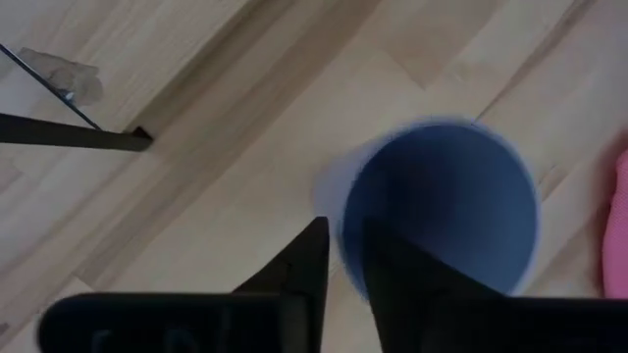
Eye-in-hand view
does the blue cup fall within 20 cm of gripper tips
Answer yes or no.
yes
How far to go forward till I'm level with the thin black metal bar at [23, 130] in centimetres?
Looks like 0.8 cm.
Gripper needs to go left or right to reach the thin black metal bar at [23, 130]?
From what I can see, left.
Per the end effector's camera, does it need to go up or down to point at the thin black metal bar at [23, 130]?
Nudge it up.
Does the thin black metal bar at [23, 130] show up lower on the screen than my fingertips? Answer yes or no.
No.
